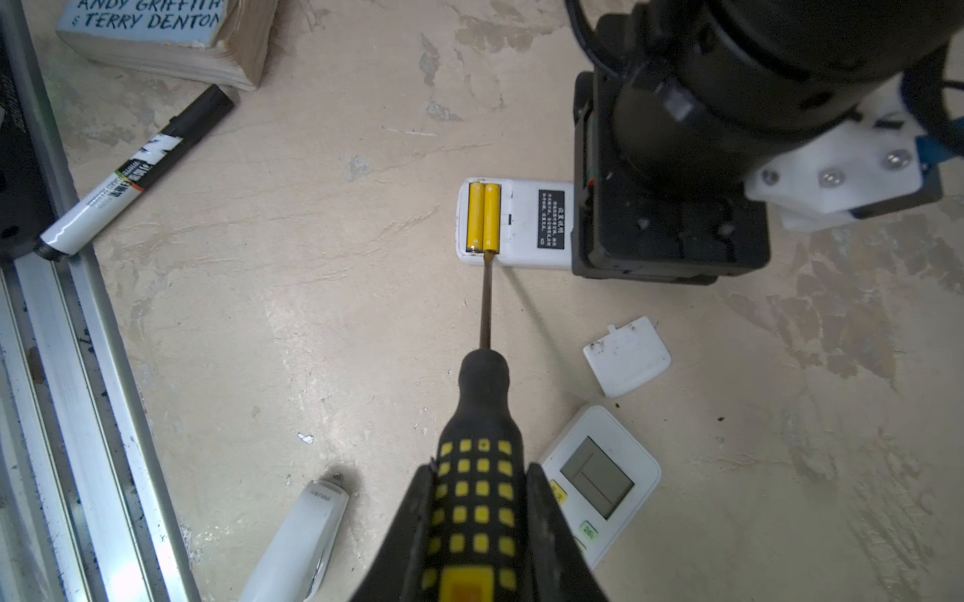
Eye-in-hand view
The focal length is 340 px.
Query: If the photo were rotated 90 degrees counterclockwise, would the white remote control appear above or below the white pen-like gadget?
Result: Above.
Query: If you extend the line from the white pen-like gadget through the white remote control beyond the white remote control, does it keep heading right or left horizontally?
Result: Right.
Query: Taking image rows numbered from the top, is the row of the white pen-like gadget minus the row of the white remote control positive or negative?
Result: Positive.
